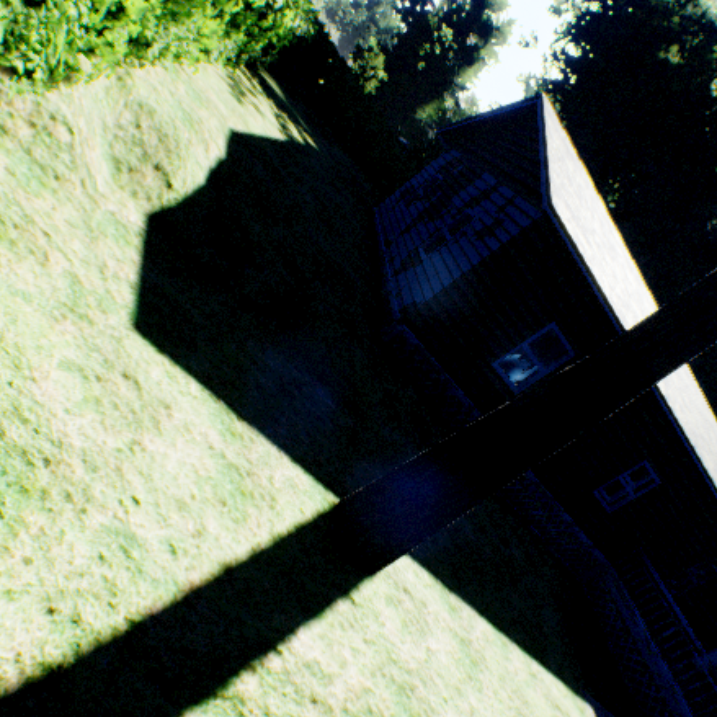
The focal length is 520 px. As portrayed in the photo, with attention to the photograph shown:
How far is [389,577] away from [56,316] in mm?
4395

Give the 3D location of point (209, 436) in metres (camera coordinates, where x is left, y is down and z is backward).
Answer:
(1.39, 0.76, -5.21)

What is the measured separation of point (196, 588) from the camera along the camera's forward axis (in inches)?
156

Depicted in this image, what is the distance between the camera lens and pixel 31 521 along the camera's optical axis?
3363mm

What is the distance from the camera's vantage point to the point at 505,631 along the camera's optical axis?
26.2 feet

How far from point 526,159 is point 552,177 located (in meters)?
3.46

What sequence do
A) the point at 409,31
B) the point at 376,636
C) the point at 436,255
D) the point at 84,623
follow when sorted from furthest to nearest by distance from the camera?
1. the point at 409,31
2. the point at 436,255
3. the point at 376,636
4. the point at 84,623

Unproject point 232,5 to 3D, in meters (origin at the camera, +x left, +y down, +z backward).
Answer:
(2.01, -5.84, -9.25)

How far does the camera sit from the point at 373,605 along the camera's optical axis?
5.58 meters

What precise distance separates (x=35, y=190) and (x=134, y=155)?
188cm

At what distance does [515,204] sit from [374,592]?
8332mm

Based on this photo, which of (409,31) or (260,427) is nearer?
(260,427)

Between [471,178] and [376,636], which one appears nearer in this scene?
[376,636]

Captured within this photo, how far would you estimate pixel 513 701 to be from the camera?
6738 millimetres

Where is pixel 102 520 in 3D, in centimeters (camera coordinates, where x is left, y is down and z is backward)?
(170, 110, -373)

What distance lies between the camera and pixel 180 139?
24.7 feet

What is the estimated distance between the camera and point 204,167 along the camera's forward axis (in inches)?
316

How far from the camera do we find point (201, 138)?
27.0 ft

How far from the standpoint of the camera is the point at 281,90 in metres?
18.9

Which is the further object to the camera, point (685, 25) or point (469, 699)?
point (685, 25)

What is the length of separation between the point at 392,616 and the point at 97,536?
343 cm

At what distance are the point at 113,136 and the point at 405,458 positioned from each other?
6.25 metres

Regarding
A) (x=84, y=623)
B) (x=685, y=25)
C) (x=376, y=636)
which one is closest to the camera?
(x=84, y=623)
